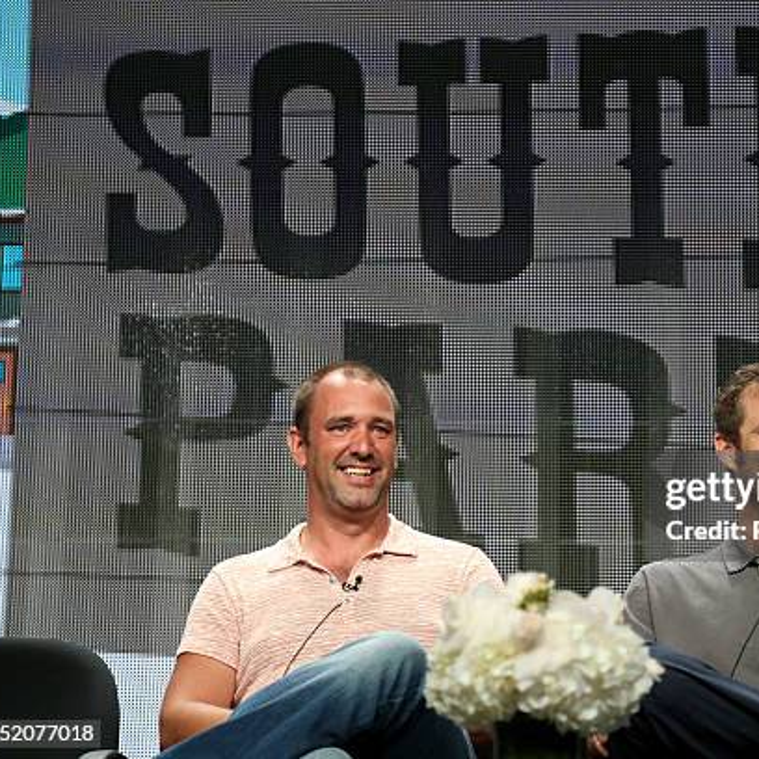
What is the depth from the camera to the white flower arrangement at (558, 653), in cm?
253.3
